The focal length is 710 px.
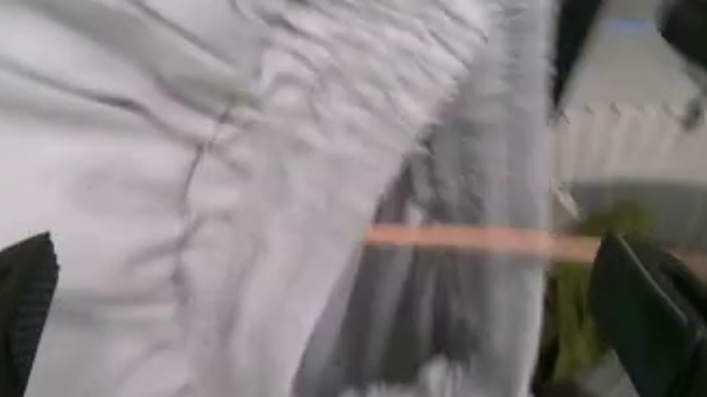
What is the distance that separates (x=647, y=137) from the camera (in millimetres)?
1064

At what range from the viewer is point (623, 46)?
5.940ft

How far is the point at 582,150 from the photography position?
108.7cm

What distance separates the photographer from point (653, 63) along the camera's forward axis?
1.78 m

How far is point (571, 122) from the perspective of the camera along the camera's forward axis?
104.1 cm

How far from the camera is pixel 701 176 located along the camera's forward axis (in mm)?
1109

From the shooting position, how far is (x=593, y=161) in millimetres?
1102

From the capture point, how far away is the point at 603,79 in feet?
5.70
